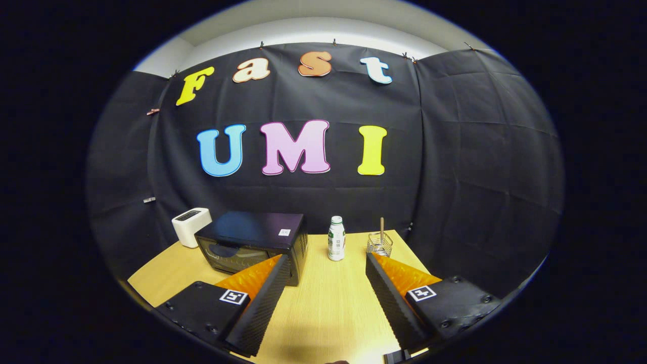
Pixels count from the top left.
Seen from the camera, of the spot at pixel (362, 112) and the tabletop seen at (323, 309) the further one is the spot at pixel (362, 112).
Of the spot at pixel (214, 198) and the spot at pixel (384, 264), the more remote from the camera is the spot at pixel (214, 198).
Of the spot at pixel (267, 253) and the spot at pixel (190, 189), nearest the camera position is the spot at pixel (267, 253).
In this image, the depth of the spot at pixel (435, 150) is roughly 0.882 metres.
